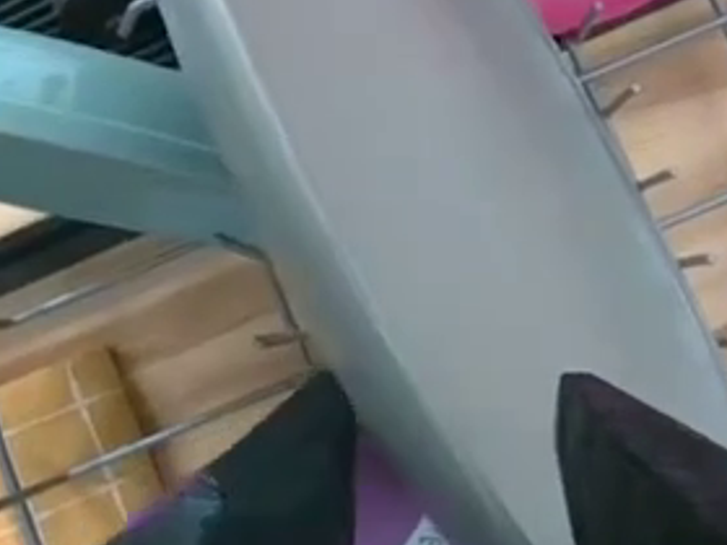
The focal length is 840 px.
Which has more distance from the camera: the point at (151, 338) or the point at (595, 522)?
point at (151, 338)
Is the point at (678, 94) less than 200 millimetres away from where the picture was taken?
No.
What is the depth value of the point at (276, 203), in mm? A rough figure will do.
92
